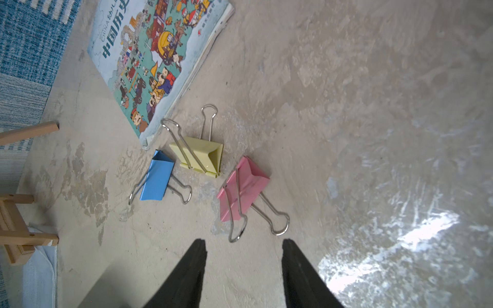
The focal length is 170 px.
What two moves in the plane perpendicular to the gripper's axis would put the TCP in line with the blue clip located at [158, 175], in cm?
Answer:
10.3 centimeters to the left and 2.7 centimeters down
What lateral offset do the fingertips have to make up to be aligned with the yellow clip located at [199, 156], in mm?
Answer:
45 millimeters to the left
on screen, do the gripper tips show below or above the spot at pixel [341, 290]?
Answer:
above
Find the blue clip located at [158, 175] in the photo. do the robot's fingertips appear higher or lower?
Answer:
lower
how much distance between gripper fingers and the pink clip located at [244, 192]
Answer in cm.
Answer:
6.6 centimeters
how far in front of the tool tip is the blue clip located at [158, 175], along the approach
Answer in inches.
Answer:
4.3 inches
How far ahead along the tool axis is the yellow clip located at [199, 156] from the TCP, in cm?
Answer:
9.0 centimeters
